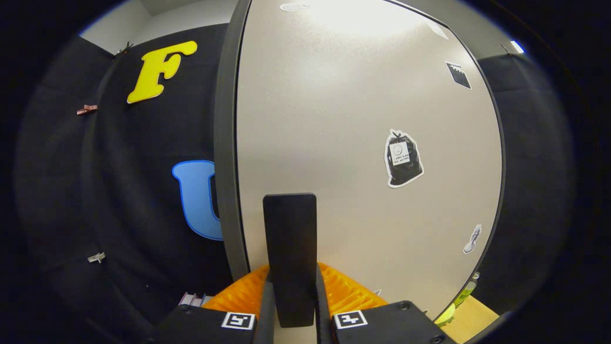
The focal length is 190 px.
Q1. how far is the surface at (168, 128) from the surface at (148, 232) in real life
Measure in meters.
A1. approx. 0.437 m

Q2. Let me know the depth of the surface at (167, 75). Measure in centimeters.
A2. approx. 50.2 cm

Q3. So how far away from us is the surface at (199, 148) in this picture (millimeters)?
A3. approx. 551 mm

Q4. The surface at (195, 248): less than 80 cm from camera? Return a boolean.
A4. true

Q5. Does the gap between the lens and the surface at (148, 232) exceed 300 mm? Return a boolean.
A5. true

